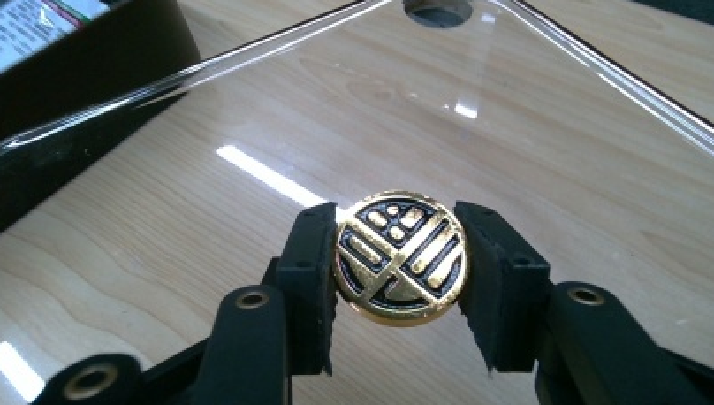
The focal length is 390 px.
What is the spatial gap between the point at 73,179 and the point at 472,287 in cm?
22.0

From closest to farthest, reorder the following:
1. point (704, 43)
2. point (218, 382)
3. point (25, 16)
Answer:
point (218, 382)
point (25, 16)
point (704, 43)

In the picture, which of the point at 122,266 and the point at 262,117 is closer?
the point at 122,266

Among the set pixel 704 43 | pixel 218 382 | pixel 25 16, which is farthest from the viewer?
pixel 704 43

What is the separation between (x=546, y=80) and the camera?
0.791ft

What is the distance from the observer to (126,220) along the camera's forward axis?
197 mm

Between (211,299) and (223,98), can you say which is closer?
(211,299)

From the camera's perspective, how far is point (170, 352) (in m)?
0.16

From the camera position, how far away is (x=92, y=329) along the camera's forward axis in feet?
0.56

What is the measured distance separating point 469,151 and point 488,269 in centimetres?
14.7

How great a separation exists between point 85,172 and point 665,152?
1.058 ft

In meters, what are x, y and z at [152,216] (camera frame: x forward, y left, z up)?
(0.197, 0.105, -0.007)

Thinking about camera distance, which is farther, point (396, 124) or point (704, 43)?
point (704, 43)

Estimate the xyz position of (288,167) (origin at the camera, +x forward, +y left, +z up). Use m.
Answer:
(0.212, 0.037, 0.019)

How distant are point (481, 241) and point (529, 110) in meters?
0.18

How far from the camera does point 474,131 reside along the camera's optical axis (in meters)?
0.22

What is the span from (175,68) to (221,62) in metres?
0.04

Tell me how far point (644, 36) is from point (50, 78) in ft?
1.16

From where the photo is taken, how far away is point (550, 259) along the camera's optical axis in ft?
0.60

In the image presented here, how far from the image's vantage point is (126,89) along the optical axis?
0.681ft

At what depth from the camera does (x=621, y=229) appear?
18.9 cm

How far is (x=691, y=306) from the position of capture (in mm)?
170

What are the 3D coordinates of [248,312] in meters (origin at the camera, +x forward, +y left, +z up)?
(0.065, 0.018, -0.018)
